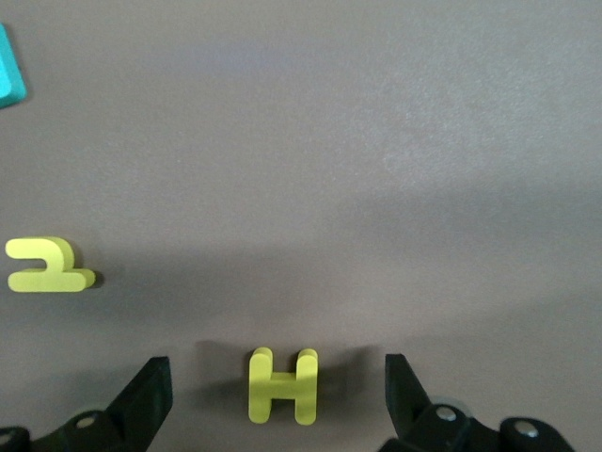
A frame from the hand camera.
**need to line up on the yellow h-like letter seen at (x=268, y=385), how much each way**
4 millimetres left, 8 millimetres down.

